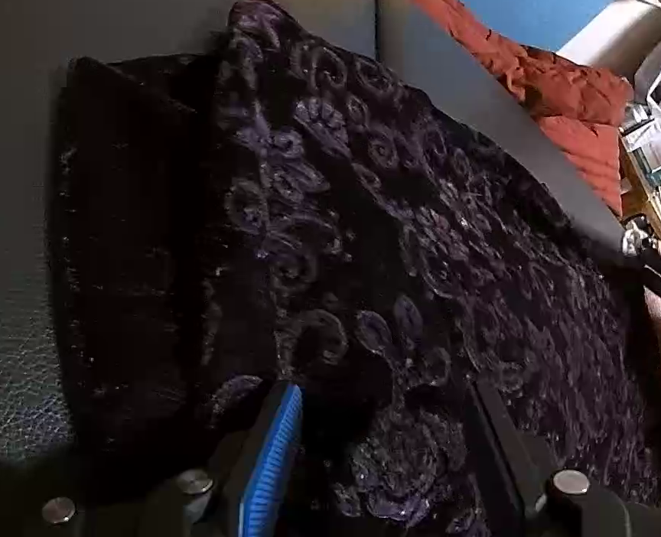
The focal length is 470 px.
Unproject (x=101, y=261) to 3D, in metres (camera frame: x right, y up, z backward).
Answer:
(-0.069, 0.002, -0.129)

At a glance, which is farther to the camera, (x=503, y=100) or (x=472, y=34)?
(x=472, y=34)

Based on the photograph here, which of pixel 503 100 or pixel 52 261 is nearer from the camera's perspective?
pixel 52 261

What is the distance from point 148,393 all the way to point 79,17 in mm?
154

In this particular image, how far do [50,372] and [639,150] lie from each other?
168.2 cm

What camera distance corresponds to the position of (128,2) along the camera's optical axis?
0.582ft

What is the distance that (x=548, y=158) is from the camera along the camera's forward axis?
0.523m

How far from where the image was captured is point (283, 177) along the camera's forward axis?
15.9cm

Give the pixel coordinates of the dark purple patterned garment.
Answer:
(407, 222)

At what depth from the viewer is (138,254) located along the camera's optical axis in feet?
0.446

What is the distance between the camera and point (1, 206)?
4.60 inches

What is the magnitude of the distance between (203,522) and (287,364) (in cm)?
6.1

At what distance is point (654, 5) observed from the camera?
0.985m

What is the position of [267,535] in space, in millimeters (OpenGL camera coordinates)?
(-13, -50, -78)

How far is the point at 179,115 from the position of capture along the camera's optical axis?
0.162 m

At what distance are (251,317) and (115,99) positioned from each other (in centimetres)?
9.6

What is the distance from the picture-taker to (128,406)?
11.7 cm

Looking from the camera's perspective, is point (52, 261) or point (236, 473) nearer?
point (236, 473)
